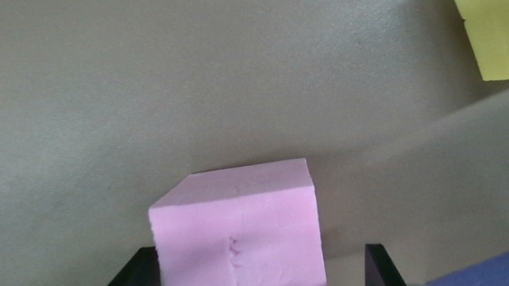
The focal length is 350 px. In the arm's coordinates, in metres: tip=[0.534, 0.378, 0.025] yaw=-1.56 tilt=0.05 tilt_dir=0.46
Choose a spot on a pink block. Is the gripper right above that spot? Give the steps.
Pink block: pixel (235, 231)
Spot straight below the gripper: (262, 251)
Error right in the image ≈ -0.007 m
Error up in the image ≈ 0.022 m
Image right, in the arm's axes = (cos(yaw), sin(yaw)) = (cos(-1.56), sin(-1.56)) = (0.011, -1.000)
Image up, in the arm's axes = (-sin(yaw), cos(yaw)) = (1.000, 0.011)
Move = error right * image right + error up * image up = -0.007 * (0.011, -1.000) + 0.022 * (1.000, 0.011) = (0.022, 0.007) m
New position = tip + move = (0.534, 0.378) + (0.022, 0.007) = (0.556, 0.385) m
Length of the move = sqrt(0.022^2 + 0.007^2) = 0.023 m
Lined up (within 0.02 m)? 0.023 >= 0.02, so no
